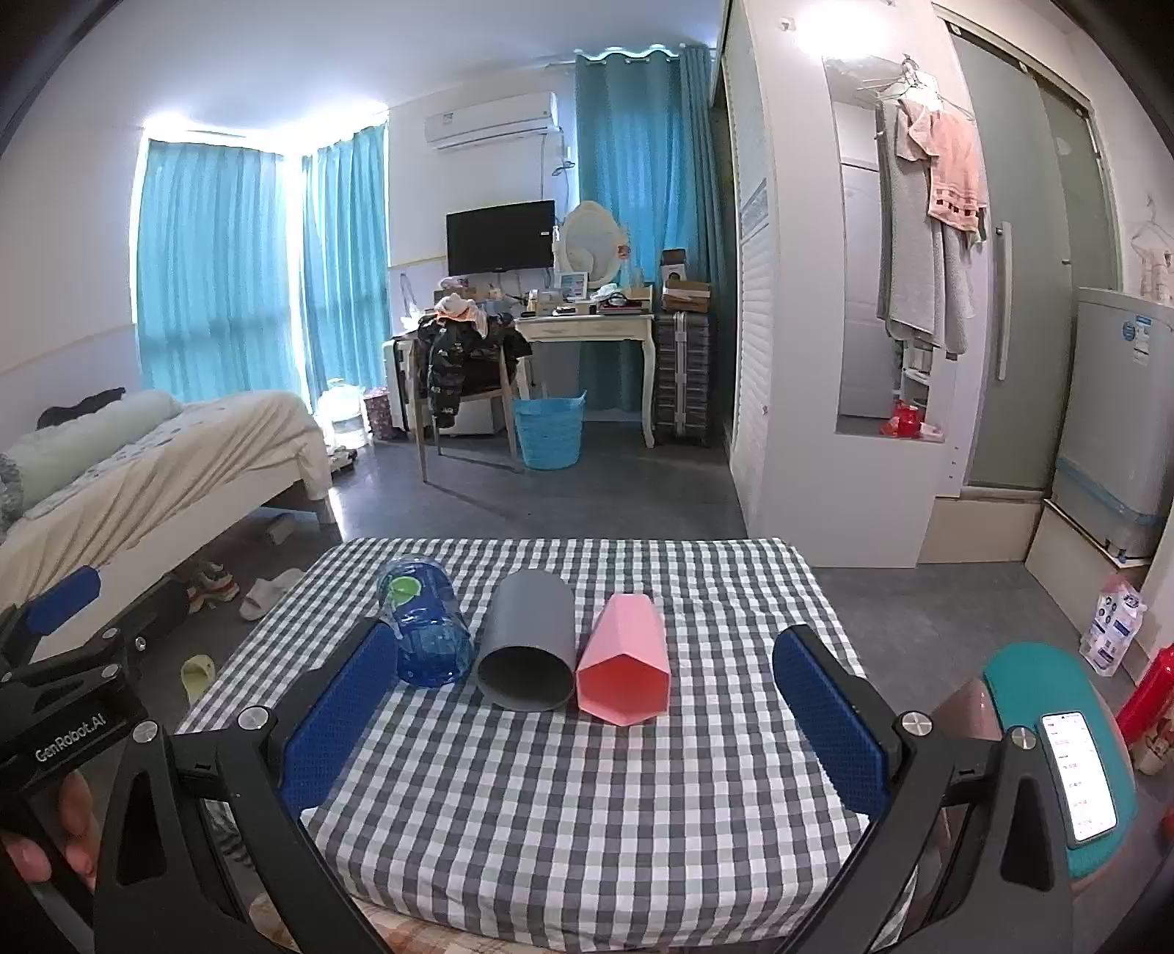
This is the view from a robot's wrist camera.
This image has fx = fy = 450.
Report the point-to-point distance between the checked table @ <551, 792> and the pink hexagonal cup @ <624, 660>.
100 millimetres
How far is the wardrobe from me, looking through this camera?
1067 millimetres
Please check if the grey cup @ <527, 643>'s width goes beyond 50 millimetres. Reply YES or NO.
YES
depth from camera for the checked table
241 millimetres
